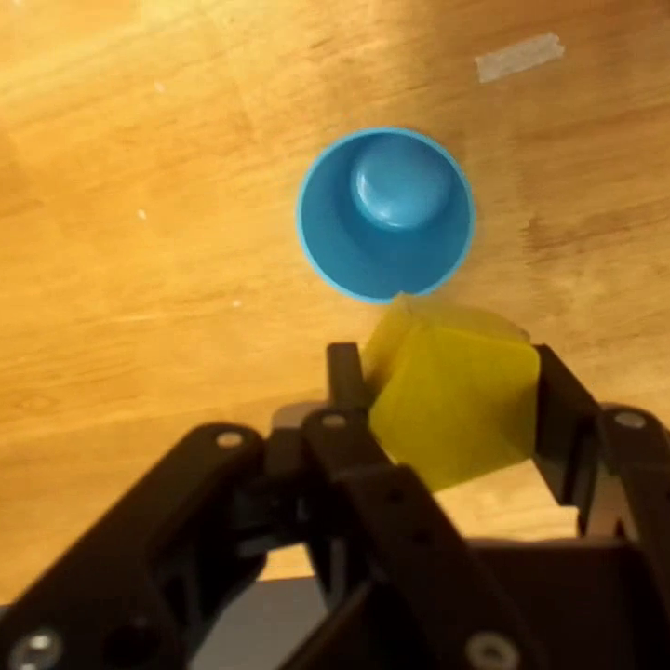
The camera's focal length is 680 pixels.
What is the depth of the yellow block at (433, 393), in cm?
15.0
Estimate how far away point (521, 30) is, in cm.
33.1
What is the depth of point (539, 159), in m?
0.35
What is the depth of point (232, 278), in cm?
41.5
